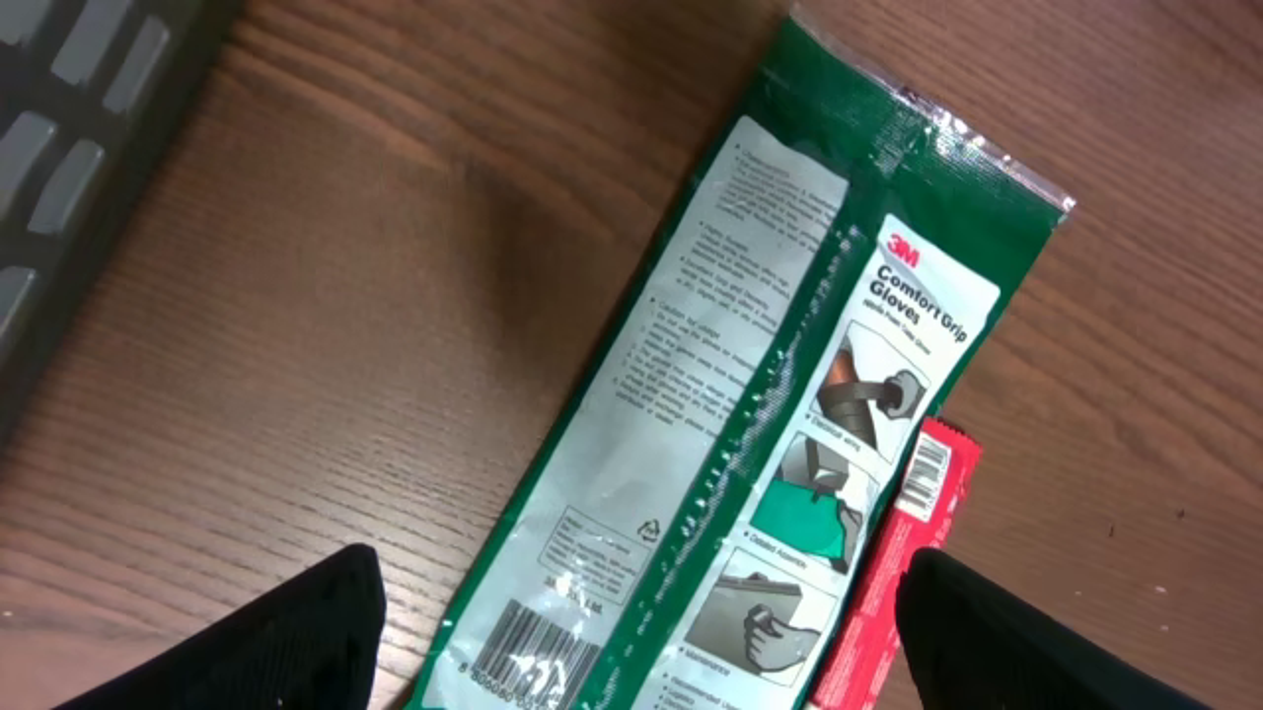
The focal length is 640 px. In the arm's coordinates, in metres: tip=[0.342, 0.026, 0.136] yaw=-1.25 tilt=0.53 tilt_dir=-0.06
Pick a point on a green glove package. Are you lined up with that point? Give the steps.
Green glove package: pixel (857, 225)
Where the gripper would land: (553, 462)
Gap right in the image ≈ 0.115 m
Gap up in the image ≈ 0.088 m
Image right, in the arm's axes = (cos(yaw), sin(yaw)) = (cos(-1.25), sin(-1.25)) = (0.315, -0.949)
Image up, in the arm's axes = (-sin(yaw), cos(yaw)) = (0.949, 0.315)
Move = gap right × image right + gap up × image up = 0.115 × (0.315, -0.949) + 0.088 × (0.949, 0.315) = (0.120, -0.081) m
Target = tip + move = (0.342, 0.026) + (0.120, -0.081) = (0.462, -0.055) m
Distance to move = √(0.120² + (-0.081)²) = 0.145 m
Lined up (within 0.02 m)? 0.145 ≥ 0.02, so no
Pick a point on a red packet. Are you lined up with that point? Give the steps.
Red packet: pixel (950, 452)
Where the gripper would land: (553, 462)
Gap right in the image ≈ 0.162 m
Gap up in the image ≈ 0.000 m
Image right, in the arm's axes = (cos(yaw), sin(yaw)) = (cos(-1.25), sin(-1.25)) = (0.315, -0.949)
Image up, in the arm's axes = (-sin(yaw), cos(yaw)) = (0.949, 0.315)
Move = gap right × image right + gap up × image up = 0.162 × (0.315, -0.949) + 0.000 × (0.949, 0.315) = (0.051, -0.154) m
Target = tip + move = (0.342, 0.026) + (0.051, -0.154) = (0.393, -0.128) m
Distance to move = √(0.051² + (-0.154)²) = 0.162 m
Lined up (within 0.02 m)? 0.162 ≥ 0.02, so no
